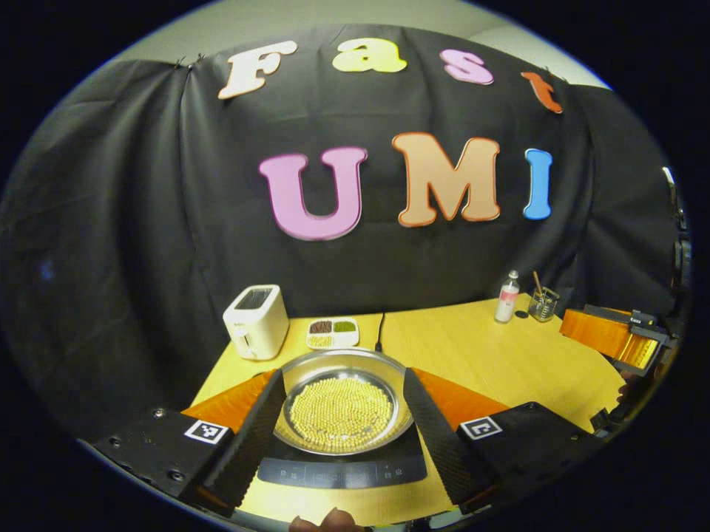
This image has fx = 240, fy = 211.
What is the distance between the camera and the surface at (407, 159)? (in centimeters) Depth: 59.0 cm.
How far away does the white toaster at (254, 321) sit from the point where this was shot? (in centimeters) Depth: 50.7 cm.
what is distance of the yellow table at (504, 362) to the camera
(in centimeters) The depth is 48.9 cm.
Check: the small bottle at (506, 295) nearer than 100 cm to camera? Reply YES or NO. YES.
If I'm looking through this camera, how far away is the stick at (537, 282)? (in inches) I'd say 25.7 in.
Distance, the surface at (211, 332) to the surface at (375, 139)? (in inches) Best guess: 33.9 in.
